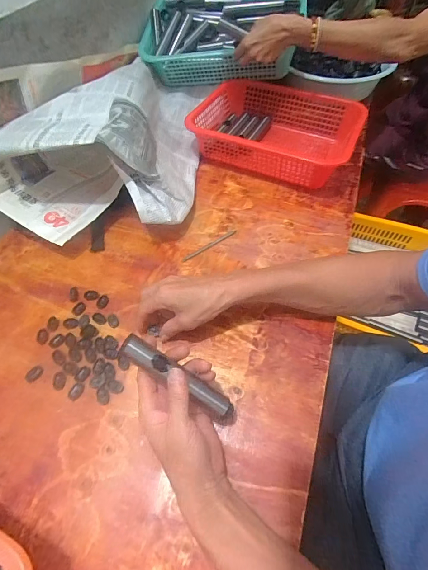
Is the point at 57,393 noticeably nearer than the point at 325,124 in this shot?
Yes

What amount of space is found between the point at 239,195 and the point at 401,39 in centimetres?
38.7

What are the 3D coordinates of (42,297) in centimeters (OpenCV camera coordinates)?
(-27.4, 1.6, 50.1)

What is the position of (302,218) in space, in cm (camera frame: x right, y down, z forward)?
(16.7, -13.0, 58.1)

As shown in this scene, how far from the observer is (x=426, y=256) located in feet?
1.146

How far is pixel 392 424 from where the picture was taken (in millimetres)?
367

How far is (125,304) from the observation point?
495 mm

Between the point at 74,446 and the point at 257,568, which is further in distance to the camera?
the point at 74,446

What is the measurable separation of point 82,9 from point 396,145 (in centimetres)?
82.2

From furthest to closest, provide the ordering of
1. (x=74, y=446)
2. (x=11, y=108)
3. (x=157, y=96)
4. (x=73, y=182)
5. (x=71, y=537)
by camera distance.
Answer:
(x=157, y=96) > (x=73, y=182) > (x=11, y=108) > (x=74, y=446) > (x=71, y=537)

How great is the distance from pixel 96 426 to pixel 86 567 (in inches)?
4.82

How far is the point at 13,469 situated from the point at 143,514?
0.161 metres

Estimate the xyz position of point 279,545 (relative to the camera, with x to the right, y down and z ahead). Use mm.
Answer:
(60, 235, 323)

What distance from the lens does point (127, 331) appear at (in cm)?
46.9

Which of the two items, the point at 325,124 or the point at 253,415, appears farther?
the point at 325,124

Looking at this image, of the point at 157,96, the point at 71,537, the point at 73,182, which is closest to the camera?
the point at 71,537

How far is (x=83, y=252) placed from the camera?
0.546m

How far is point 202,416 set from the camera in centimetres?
38.4

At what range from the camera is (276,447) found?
39.3 cm

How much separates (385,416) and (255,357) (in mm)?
163

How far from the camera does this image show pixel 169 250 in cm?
55.1

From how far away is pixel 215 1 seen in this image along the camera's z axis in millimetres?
633

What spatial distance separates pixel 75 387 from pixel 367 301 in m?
0.396
